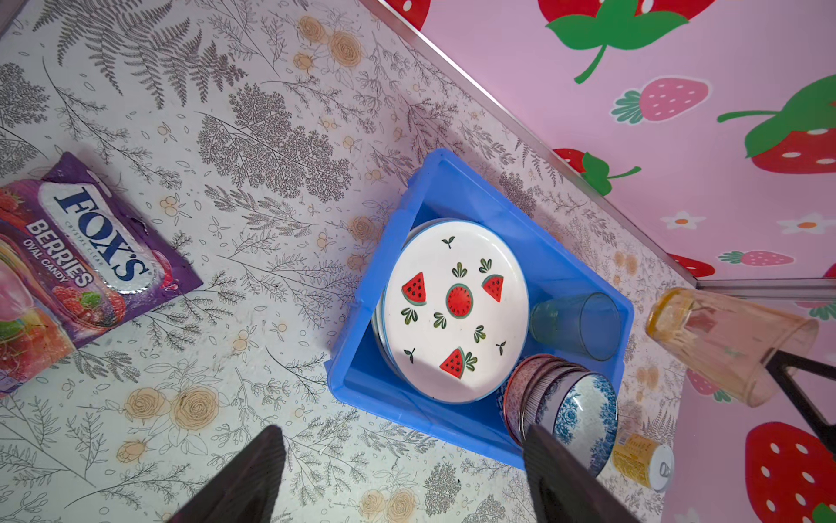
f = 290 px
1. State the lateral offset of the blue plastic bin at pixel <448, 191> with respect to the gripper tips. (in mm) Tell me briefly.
About 54mm to the right, I think.
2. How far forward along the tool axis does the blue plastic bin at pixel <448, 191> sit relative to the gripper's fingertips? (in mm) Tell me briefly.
Approximately 283mm.
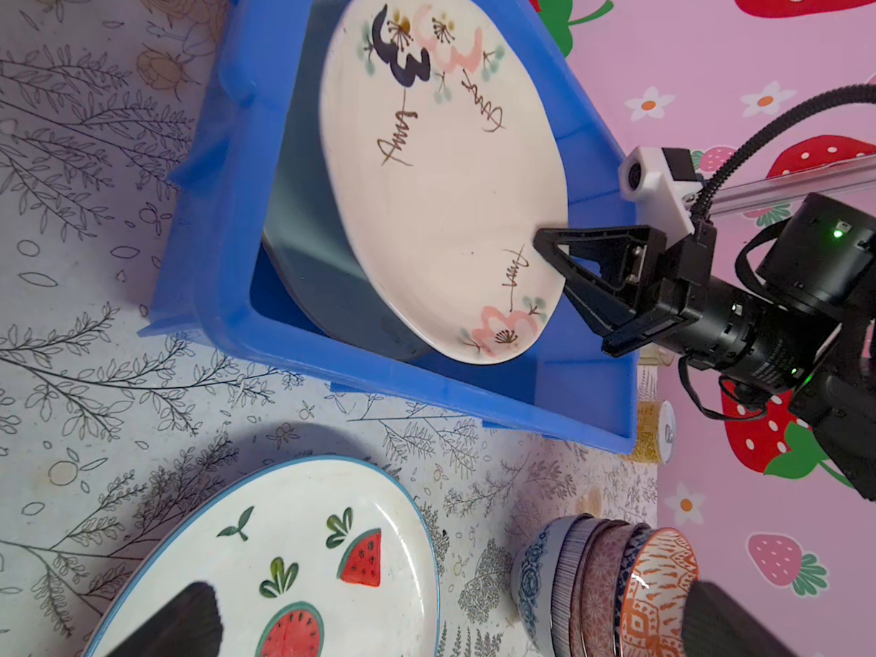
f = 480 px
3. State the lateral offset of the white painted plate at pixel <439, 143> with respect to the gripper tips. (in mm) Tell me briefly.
About 6mm to the left, I think.
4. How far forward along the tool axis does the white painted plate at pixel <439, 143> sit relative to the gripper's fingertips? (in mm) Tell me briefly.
Approximately 238mm.
